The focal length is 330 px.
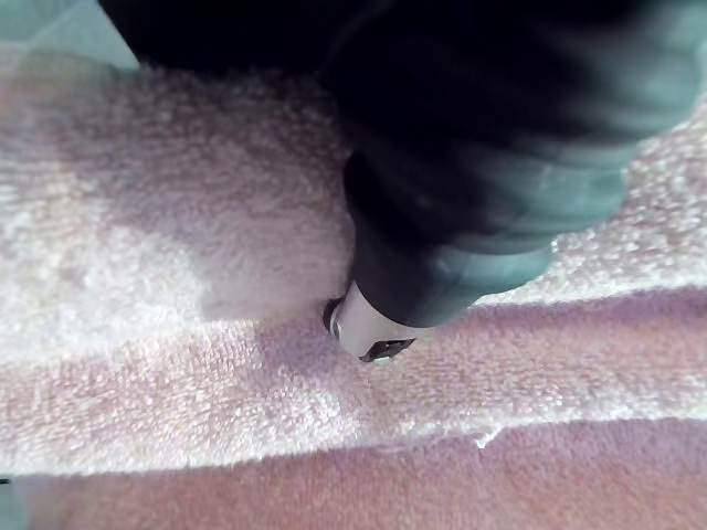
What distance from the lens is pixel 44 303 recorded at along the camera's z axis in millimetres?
98

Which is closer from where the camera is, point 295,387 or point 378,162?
point 378,162

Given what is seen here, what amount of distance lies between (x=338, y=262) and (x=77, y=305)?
7.8 centimetres

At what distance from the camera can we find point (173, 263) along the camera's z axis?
9.4 centimetres

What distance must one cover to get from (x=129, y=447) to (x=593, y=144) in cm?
15.4

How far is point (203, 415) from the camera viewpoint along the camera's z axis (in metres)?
0.11

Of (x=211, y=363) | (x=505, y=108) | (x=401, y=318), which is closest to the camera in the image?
(x=505, y=108)

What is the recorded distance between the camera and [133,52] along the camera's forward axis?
0.08m

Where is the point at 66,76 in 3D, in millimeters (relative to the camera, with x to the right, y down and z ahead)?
(-76, -51, 84)

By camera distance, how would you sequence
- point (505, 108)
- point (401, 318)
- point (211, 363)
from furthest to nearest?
1. point (211, 363)
2. point (401, 318)
3. point (505, 108)

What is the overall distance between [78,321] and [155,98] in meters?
0.07

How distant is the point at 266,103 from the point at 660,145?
9.7cm

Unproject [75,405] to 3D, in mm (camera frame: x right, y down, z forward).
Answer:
(-95, 44, 109)

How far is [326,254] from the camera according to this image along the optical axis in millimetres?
97

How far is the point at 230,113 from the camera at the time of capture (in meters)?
0.09

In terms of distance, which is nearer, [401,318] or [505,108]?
[505,108]

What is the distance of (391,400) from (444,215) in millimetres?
76

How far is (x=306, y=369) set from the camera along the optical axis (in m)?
0.11

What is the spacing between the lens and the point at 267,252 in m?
0.10

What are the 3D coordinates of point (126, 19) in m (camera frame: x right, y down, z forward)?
(-0.055, -0.059, 0.076)

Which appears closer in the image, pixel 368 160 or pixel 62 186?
pixel 368 160

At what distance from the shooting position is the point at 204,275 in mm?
96
